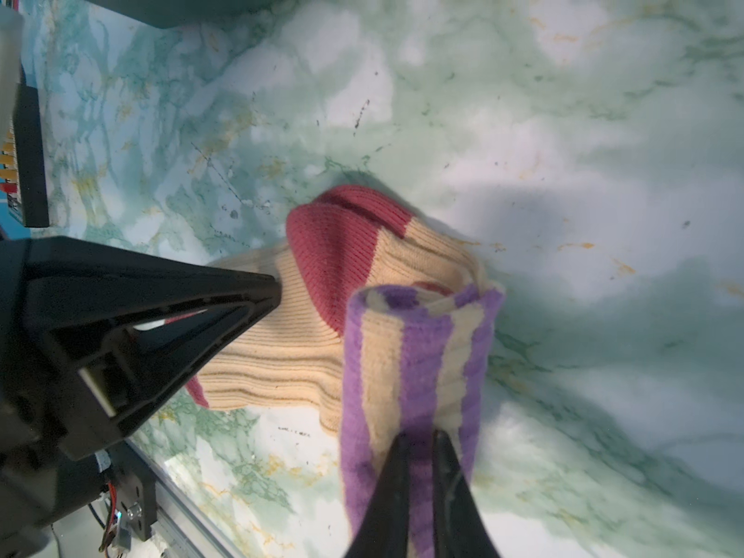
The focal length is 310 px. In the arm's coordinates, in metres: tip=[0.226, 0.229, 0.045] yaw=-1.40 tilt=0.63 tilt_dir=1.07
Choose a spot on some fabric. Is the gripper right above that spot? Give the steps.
Fabric: pixel (357, 242)
Where the gripper would land: (413, 449)
Error right in the picture ≈ -0.040 m
Error up in the picture ≈ 0.059 m
Picture right, in the arm's axes = (cos(yaw), sin(yaw)) = (cos(-1.40), sin(-1.40)) = (0.170, -0.985)
Picture up, in the arm's axes = (-sin(yaw), cos(yaw)) = (0.985, 0.170)
Move = error right × picture right + error up × picture up = -0.040 × (0.170, -0.985) + 0.059 × (0.985, 0.170) = (0.051, 0.049) m
Goal = tip + move = (0.226, 0.229) + (0.051, 0.049) = (0.277, 0.278) m
Distance to move = √(0.051² + 0.049²) = 0.071 m
Lined up (within 0.02 m)? 0.071 ≥ 0.02, so no
